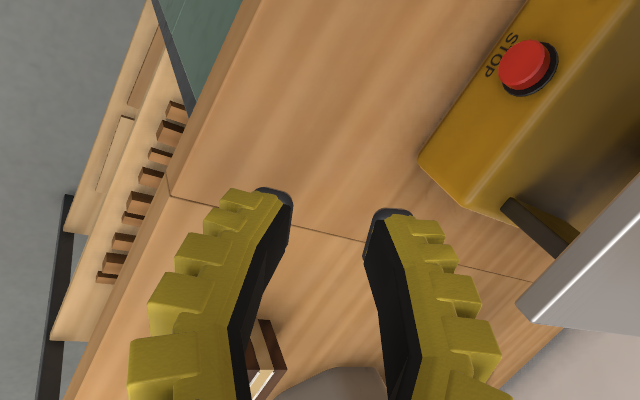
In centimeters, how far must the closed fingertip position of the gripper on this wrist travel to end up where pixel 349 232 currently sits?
21.9

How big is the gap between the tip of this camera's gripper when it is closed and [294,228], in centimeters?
19.4

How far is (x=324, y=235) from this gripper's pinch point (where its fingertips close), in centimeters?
21.0

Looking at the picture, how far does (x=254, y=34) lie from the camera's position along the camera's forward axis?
22.1cm

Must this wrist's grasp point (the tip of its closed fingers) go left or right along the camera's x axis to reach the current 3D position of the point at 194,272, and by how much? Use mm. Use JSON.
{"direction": "left", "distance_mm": 31}

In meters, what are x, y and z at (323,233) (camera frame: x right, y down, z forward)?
(0.003, 0.026, 0.329)

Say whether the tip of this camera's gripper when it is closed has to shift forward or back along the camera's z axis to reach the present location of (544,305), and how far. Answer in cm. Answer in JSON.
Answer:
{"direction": "forward", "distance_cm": 4.7}

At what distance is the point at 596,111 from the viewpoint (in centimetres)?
26.0

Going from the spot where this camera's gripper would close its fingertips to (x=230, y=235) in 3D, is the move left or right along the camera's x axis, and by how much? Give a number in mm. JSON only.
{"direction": "left", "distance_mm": 25}

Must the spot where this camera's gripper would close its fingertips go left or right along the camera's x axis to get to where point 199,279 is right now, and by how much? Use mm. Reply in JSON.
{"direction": "left", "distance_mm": 28}

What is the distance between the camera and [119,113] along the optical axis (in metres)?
0.905

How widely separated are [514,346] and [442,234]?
59.4 centimetres

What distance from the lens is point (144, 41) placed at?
33.15 inches

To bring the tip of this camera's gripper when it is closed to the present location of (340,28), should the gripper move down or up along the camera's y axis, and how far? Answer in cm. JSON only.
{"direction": "up", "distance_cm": 11.3}

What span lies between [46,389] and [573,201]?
32.50 inches

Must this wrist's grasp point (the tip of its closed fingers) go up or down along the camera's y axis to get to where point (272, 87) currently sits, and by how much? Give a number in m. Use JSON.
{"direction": "up", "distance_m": 0.081}

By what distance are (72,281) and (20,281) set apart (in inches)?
26.92

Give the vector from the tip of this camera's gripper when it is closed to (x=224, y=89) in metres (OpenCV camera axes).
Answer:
(-0.055, -0.077, 0.111)

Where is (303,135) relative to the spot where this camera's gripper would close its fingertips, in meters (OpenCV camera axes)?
(-0.013, -0.058, 0.148)

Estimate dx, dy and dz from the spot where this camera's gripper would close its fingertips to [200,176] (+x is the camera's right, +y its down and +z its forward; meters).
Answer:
(-0.075, -0.031, 0.138)
